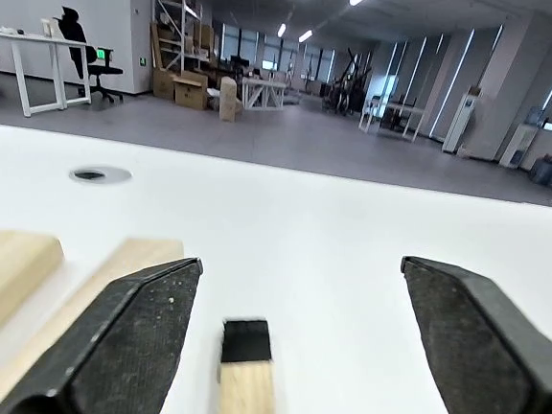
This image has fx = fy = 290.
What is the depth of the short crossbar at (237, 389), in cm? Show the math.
Physical span: about 2.5 cm
Endpoints: (218, 389), (273, 389)
Span in the image = 273 - 218 = 55 px
Distance from the camera = focal length * physical span / span in the image = 290 * 2.5 / 55 = 13.2 cm
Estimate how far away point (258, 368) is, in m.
0.146
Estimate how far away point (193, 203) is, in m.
0.304
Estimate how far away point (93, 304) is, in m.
0.063
